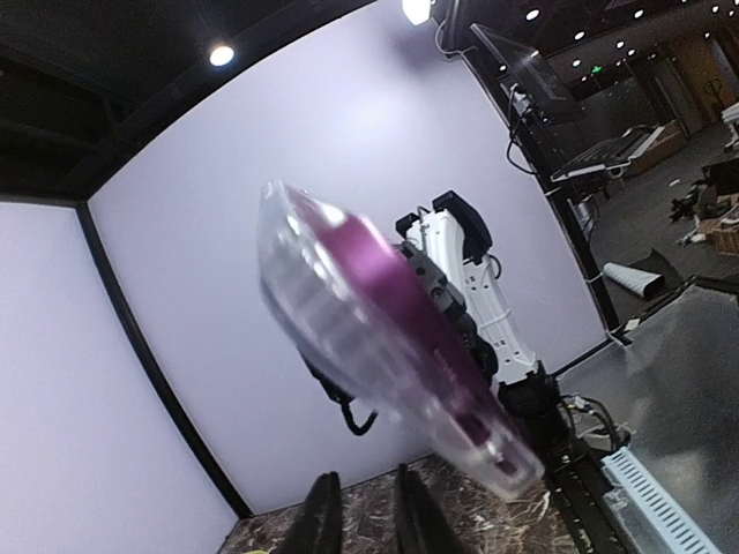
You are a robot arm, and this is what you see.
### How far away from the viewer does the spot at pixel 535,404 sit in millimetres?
Maybe 537 mm.

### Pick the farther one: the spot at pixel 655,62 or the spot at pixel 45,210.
It would be the spot at pixel 655,62.

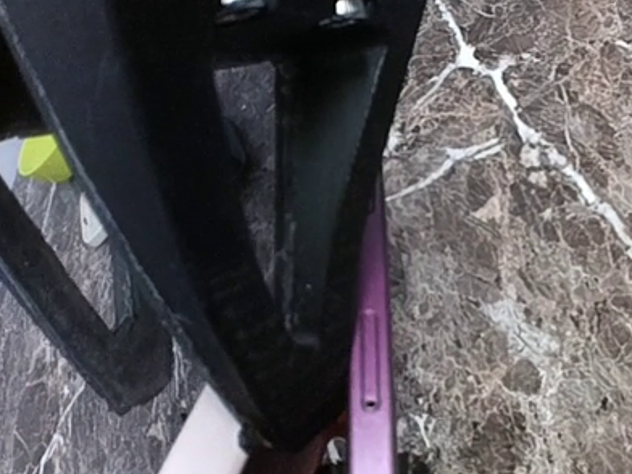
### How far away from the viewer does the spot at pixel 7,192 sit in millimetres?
Maybe 91 mm.

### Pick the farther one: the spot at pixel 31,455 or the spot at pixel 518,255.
It would be the spot at pixel 31,455.

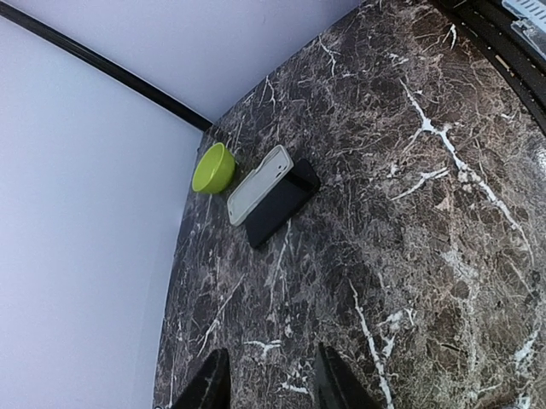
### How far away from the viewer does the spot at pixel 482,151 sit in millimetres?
Maybe 229 mm.

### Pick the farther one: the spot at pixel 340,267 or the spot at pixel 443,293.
It would be the spot at pixel 340,267.

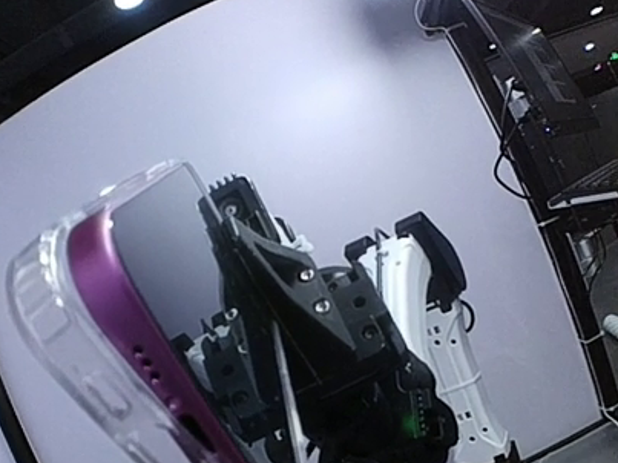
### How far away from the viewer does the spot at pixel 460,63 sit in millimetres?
Maybe 816 mm.

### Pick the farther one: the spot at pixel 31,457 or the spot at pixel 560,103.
It would be the spot at pixel 31,457.

